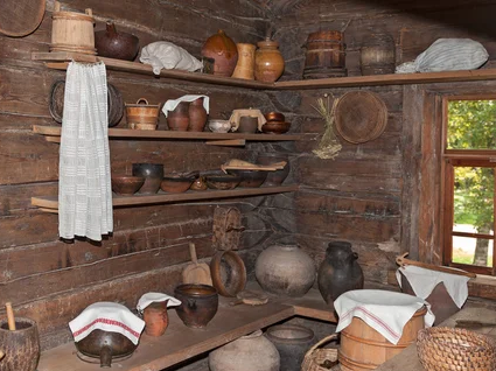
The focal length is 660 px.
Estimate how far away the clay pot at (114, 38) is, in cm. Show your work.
Edge pixels: (94, 40), (139, 40)
Real size ~ 25.1 cm
Apparent size = 139 - 94 = 45 px
Distance from the camera = focal length * real size / apparent size = 660 * 25.1 / 45 = 368.1 cm
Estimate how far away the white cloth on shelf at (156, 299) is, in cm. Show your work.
Edge pixels: (136, 309), (180, 301)
Real size ~ 27.8 cm
Apparent size = sqrt((180 - 136)**2 + (309 - 301)**2) = 45 px
Distance from the camera = focal length * real size / apparent size = 660 * 27.8 / 45 = 407.7 cm
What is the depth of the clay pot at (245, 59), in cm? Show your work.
Edge pixels: (247, 43), (243, 79)
Real size ~ 26.7 cm
Apparent size = sqrt((247 - 243)**2 + (79 - 43)**2) = 36 px
Distance from the camera = focal length * real size / apparent size = 660 * 26.7 / 36 = 489.5 cm
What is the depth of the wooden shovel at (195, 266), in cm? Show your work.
Edge pixels: (194, 243), (194, 284)
Real size ~ 29.2 cm
Apparent size = 284 - 243 = 41 px
Distance from the camera = focal length * real size / apparent size = 660 * 29.2 / 41 = 470.0 cm
